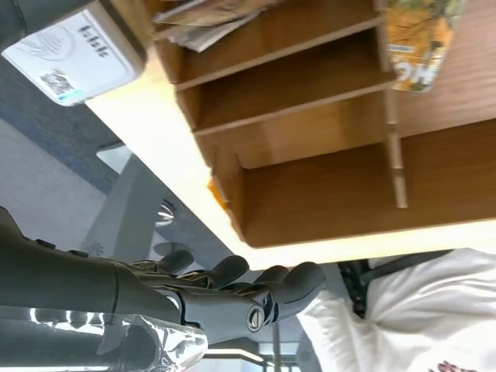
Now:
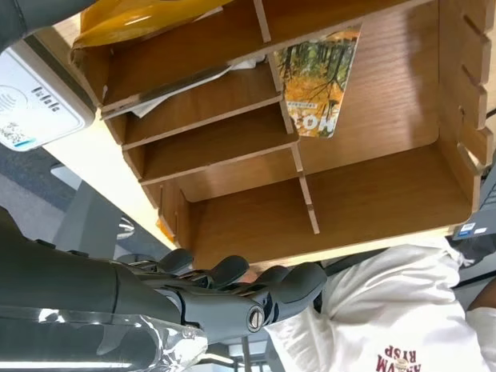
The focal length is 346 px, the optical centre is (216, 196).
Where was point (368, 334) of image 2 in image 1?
[420, 345]
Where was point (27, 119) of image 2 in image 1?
[73, 67]
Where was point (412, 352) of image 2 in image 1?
[471, 371]
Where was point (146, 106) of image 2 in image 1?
[206, 38]
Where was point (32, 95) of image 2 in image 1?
[79, 36]
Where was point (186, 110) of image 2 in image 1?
[255, 42]
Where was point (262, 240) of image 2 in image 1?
[330, 213]
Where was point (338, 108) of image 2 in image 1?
[441, 52]
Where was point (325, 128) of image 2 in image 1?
[420, 80]
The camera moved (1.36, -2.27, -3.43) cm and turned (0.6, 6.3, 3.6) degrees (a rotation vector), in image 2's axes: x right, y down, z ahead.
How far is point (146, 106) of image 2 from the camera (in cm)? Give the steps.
Match in image 1: (206, 38)
Lens distortion: small
With the camera's turn undone = (206, 38) rotated by (-0.6, -6.3, -3.6) degrees = (158, 43)
Disparity in y = 43 - 106 = -63 px
Pixels from centre = 43 - 196 = -153 px
Depth = (focal length * move down - pixels from centre * move ahead) / disparity = (346 * (-2.27) - (-153) * (-3.43)) / (-63) = (-785.42 - 524.79) / (-63) = -1310.21 / (-63) = 20.8 cm
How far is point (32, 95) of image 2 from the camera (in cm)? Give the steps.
Match in image 1: (79, 36)
Lens distortion: small
With the camera's turn undone = (79, 36) rotated by (-0.6, -6.3, -3.6) degrees = (23, 43)
Disparity in y = 43 - 95 = -52 px
Pixels from centre = 43 - 196 = -153 px
Depth = (focal length * move down - pixels from centre * move ahead) / disparity = (346 * (-2.27) - (-153) * (-3.43)) / (-52) = (-785.42 - 524.79) / (-52) = -1310.21 / (-52) = 25.2 cm
